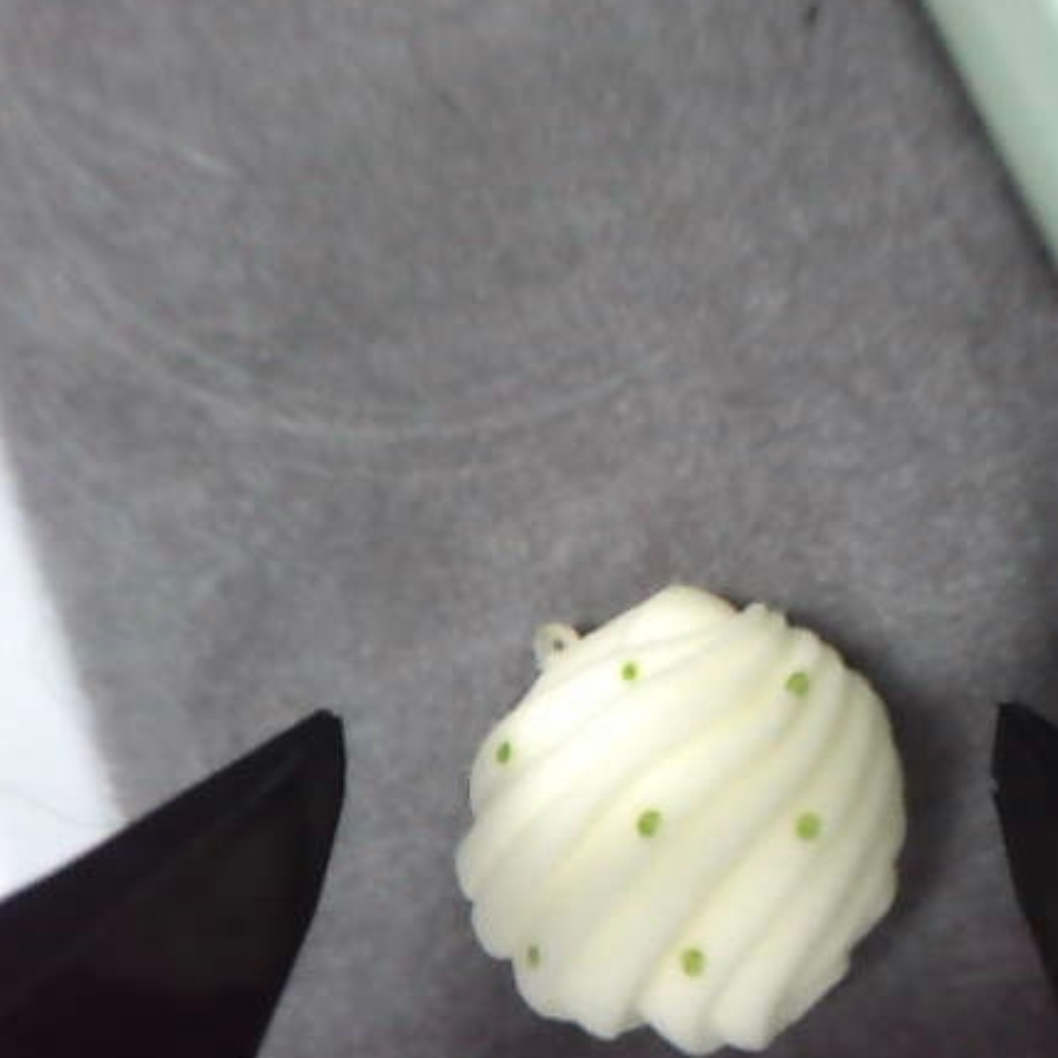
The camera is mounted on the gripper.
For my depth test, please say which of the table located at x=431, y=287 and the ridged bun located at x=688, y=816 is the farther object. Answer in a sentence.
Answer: Between the ridged bun located at x=688, y=816 and the table located at x=431, y=287, the one that lies farther from the camera is the table.
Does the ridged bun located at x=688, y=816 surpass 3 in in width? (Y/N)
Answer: N
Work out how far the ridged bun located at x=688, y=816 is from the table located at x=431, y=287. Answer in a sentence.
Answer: The ridged bun located at x=688, y=816 and the table located at x=431, y=287 are 9.1 cm apart.
